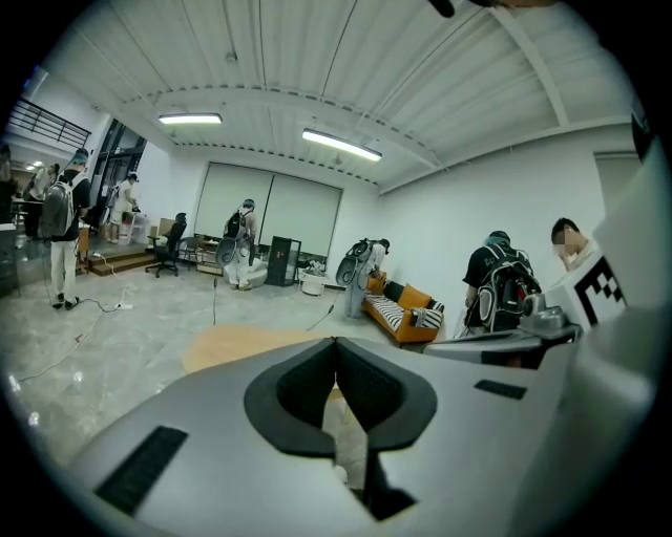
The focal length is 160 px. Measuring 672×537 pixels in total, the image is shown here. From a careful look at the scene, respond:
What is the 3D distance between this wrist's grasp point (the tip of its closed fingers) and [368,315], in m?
2.715

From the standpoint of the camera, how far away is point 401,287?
260.4 cm

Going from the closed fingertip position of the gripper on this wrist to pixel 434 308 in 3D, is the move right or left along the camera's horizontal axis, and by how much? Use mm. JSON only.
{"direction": "right", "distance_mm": 1303}

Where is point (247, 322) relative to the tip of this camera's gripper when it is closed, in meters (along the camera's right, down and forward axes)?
(-1.011, 0.622, 1.510)

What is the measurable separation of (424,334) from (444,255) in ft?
3.548

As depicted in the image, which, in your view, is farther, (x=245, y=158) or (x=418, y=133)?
(x=245, y=158)

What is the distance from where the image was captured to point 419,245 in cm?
240.7

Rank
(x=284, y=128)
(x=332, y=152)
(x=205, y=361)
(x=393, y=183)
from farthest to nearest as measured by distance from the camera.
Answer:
(x=393, y=183), (x=332, y=152), (x=284, y=128), (x=205, y=361)

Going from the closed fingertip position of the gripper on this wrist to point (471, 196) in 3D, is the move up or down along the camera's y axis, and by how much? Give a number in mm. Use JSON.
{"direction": "up", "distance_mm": 913}

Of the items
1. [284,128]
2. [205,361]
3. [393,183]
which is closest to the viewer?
[205,361]

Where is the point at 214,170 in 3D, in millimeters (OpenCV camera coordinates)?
(-2849, -2227, 2898)

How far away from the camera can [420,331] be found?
5.478 feet

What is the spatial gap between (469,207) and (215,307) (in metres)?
3.463

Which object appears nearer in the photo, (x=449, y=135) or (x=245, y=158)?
(x=449, y=135)

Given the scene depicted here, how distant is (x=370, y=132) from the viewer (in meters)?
1.659

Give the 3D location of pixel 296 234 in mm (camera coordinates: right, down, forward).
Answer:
(-899, -698, 3635)

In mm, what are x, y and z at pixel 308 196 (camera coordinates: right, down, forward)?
(-633, -1608, 3575)

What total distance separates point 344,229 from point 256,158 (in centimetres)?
264.7

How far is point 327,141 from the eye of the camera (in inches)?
70.11

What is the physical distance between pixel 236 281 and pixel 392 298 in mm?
2763

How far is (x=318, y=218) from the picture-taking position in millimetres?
3710

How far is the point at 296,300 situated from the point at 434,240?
2400 millimetres

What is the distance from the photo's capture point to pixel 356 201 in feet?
12.200

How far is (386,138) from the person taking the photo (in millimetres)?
1698

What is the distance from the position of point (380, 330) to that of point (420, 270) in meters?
1.121

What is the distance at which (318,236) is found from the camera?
3770mm

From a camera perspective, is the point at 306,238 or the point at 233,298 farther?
the point at 306,238
